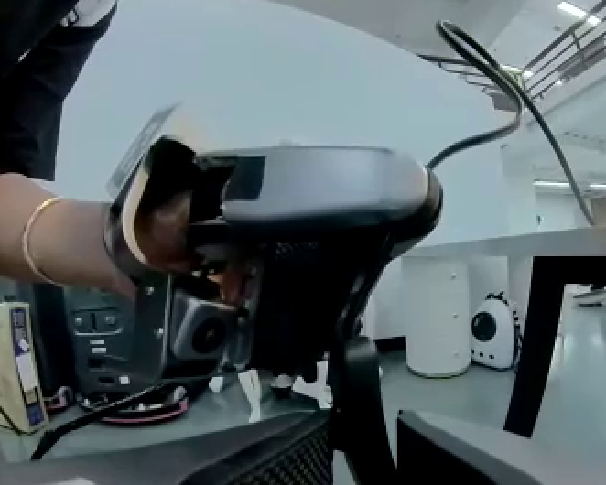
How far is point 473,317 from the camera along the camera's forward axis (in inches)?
54.79

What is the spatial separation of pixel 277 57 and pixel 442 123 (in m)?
1.361

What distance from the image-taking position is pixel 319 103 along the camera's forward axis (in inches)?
77.63

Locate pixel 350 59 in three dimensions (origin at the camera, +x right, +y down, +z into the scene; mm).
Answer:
(306, -1437, 1983)

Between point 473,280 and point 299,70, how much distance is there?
1954mm

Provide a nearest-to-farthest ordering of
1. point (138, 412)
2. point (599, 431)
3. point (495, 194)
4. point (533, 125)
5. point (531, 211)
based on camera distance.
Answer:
point (599, 431) → point (138, 412) → point (495, 194) → point (533, 125) → point (531, 211)

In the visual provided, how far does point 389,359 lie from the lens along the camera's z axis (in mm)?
1713

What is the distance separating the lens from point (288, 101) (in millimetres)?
1982

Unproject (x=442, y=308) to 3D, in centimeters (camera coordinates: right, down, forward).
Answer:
(72.8, 34.5, 131.0)

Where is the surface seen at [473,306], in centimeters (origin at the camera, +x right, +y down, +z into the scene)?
(102.7, 38.1, 144.4)

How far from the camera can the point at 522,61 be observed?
4.701 meters

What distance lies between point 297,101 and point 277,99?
146mm

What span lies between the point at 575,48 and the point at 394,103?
11.386 ft

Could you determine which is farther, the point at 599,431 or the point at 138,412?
the point at 138,412

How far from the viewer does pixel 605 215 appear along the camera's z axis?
4.749 meters

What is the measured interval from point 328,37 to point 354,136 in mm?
902

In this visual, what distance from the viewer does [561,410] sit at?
704mm

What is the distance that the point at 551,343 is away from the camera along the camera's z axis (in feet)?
0.903

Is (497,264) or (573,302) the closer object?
(497,264)

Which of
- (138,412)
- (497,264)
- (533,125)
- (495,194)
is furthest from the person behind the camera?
(533,125)

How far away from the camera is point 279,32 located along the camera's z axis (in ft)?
6.666

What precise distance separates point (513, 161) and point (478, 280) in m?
4.407

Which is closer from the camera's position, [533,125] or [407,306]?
[407,306]
